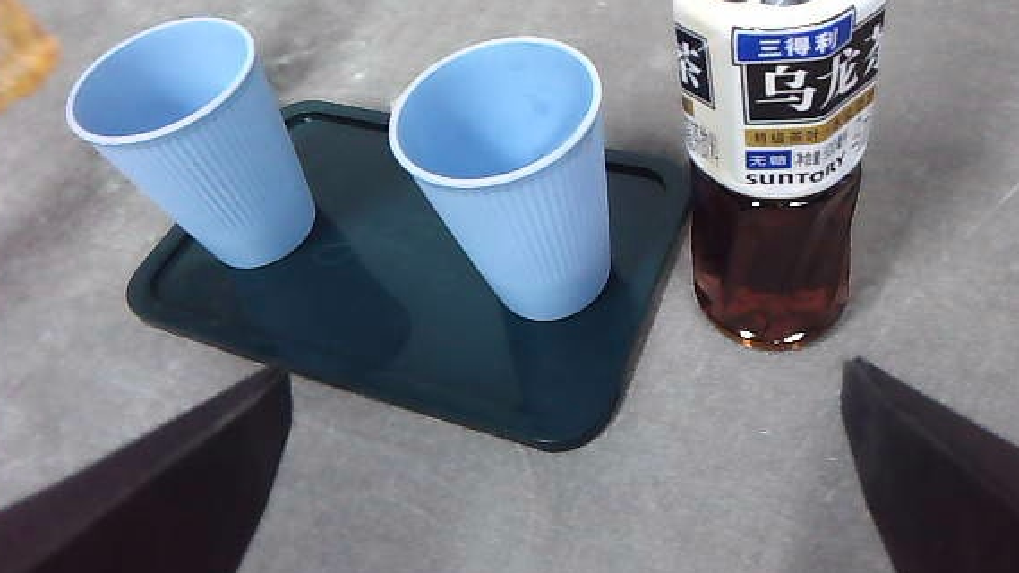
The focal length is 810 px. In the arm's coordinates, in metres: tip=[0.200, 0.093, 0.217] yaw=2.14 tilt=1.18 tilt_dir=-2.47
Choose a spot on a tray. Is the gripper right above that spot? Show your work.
Tray: pixel (391, 341)
Spot straight below the gripper: below the picture
Error right in the picture ≈ -0.125 m
Error up in the picture ≈ 0.149 m
Picture right, in the arm's axes = (cos(yaw), sin(yaw)) = (cos(2.14), sin(2.14)) = (-0.539, 0.842)
Picture up, in the arm's axes = (-sin(yaw), cos(yaw)) = (-0.842, -0.539)
Move = error right × picture right + error up × picture up = -0.125 × (-0.539, 0.842) + 0.149 × (-0.842, -0.539) = (-0.058, -0.186) m
New position = tip + move = (0.200, 0.093) + (-0.058, -0.186) = (0.142, -0.093) m
Distance to move = √((-0.058)² + (-0.186)²) = 0.195 m
Lined up (within 0.02 m)? 0.195 ≥ 0.02, so no
